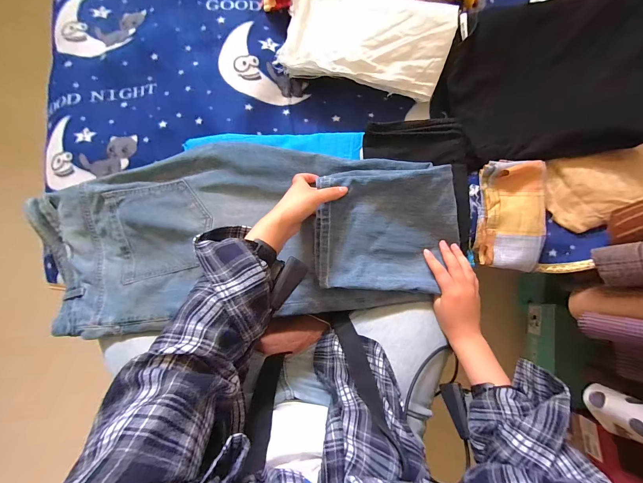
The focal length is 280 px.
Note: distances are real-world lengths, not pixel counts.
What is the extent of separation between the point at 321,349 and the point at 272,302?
0.152m

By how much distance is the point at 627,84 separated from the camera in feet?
1.416

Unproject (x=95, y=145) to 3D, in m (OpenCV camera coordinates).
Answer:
(-0.414, -0.177, 0.517)

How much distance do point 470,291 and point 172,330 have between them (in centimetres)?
39.8

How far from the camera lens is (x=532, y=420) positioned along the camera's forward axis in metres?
0.307

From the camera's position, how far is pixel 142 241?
1.547 feet

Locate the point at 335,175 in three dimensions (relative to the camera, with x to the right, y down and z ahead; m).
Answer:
(0.022, -0.102, 0.438)

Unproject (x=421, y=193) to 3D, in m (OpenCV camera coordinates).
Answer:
(0.149, -0.072, 0.421)

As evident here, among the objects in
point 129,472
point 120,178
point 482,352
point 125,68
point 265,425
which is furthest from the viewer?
point 125,68

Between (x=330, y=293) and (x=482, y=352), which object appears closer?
(x=482, y=352)

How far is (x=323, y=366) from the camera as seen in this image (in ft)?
1.395

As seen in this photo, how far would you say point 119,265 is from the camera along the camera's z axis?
477mm

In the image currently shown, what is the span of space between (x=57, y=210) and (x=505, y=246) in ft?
2.450

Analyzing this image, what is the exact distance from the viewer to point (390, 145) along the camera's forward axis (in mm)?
469

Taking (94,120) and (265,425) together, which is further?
(94,120)

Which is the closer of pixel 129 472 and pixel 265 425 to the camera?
pixel 129 472

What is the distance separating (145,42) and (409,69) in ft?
1.604

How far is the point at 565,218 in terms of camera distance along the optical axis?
48.5 centimetres

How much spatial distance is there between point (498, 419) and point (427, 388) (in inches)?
3.97

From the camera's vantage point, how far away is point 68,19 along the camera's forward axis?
21.11 inches

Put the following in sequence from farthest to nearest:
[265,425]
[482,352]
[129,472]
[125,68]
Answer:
[125,68], [482,352], [265,425], [129,472]

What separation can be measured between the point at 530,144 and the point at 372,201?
0.975 feet

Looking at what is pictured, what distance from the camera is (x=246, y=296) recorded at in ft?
0.976
